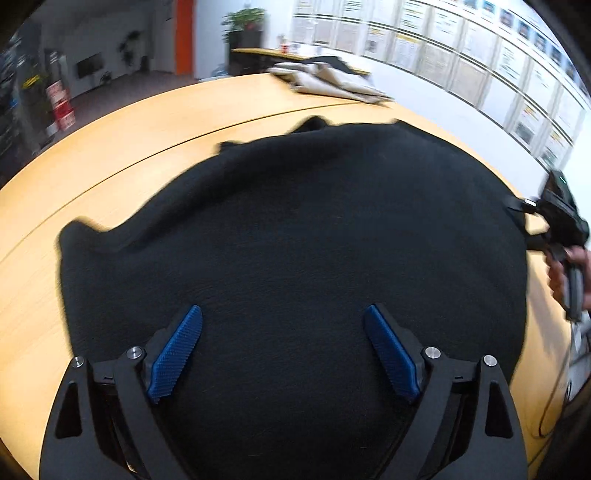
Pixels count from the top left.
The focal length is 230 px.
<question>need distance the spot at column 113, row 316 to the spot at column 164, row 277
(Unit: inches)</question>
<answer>My estimate is 1.8in.</answer>
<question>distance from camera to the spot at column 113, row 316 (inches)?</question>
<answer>4.3in or so.</answer>
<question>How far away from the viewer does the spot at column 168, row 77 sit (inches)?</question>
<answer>135.2in.</answer>
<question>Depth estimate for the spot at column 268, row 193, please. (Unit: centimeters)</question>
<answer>Roughly 16.9cm.</answer>
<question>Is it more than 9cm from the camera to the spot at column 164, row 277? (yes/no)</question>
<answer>Yes</answer>
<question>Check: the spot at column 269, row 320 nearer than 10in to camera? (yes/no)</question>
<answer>Yes</answer>
